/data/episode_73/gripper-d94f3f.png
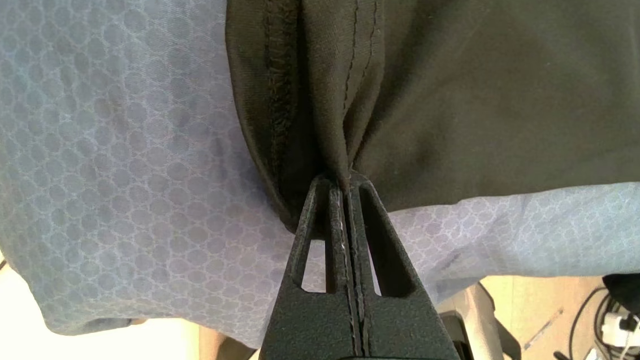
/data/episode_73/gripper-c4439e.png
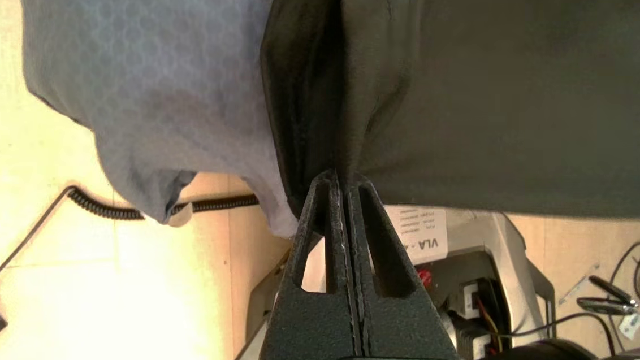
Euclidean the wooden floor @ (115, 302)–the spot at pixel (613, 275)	1.249 m
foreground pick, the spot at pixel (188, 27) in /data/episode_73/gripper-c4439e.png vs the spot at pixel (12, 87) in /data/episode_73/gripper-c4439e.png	The spot at pixel (188, 27) in /data/episode_73/gripper-c4439e.png
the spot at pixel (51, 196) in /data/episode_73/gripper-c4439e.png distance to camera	0.590 m
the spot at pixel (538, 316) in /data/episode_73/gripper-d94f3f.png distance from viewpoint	1.011 m
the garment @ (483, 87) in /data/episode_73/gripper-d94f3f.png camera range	0.148 m
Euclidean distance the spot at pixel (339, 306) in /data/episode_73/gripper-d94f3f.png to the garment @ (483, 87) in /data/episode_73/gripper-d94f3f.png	0.111 m
